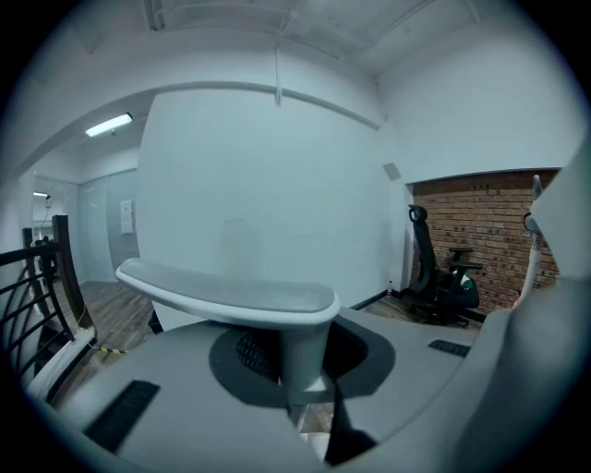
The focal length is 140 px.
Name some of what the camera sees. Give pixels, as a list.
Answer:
- dustpan handle (231, 296)

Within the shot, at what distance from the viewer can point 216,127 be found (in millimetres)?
731

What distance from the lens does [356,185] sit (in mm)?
1208

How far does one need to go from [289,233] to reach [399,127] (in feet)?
5.890

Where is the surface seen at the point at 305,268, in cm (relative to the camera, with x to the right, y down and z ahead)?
(6.0, 25.0, 107.7)

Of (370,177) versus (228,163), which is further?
(370,177)

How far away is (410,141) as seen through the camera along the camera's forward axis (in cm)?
111.2

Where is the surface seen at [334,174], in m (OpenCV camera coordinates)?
(0.316, -0.532, 1.106)

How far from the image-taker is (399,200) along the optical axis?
136.8 centimetres

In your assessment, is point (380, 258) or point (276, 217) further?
point (380, 258)

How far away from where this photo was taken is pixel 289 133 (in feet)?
3.044

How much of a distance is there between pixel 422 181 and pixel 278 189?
148.9cm

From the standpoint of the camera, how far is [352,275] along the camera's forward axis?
4.201 feet

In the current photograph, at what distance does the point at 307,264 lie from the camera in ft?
3.550

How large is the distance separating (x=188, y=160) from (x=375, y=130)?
1.875 meters

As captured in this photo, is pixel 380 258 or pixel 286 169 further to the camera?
pixel 380 258

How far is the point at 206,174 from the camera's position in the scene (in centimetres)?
75.4

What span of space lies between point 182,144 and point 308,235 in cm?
111.0
